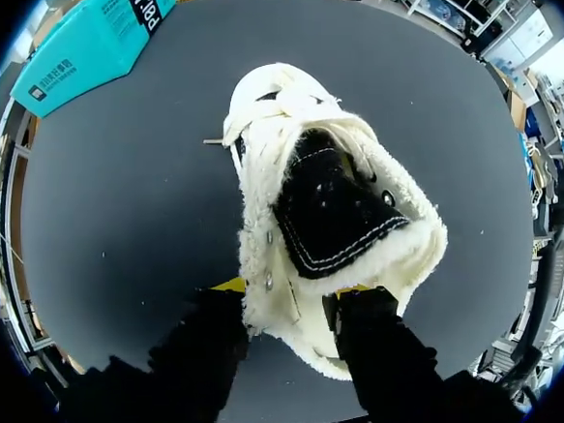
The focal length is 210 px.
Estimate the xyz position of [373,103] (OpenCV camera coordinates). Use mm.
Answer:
(101, -119, 187)

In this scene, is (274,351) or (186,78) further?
(186,78)

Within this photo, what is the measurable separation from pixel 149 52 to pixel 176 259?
0.297 m

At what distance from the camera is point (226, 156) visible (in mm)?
173

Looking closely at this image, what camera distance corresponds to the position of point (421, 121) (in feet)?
0.617

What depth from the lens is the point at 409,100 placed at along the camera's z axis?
0.191 meters

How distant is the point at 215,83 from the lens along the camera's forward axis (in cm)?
18.1

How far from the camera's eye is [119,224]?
0.531 feet

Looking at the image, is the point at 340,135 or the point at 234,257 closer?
the point at 340,135

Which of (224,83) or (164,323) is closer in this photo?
(164,323)

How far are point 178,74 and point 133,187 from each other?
143 millimetres

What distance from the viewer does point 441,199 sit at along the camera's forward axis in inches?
7.05

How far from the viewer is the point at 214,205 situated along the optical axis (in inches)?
6.62

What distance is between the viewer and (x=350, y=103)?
18.5 cm

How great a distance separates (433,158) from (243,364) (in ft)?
0.988

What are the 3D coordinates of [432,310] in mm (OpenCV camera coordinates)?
(169, 117, 166)

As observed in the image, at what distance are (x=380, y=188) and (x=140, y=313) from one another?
9.28 inches
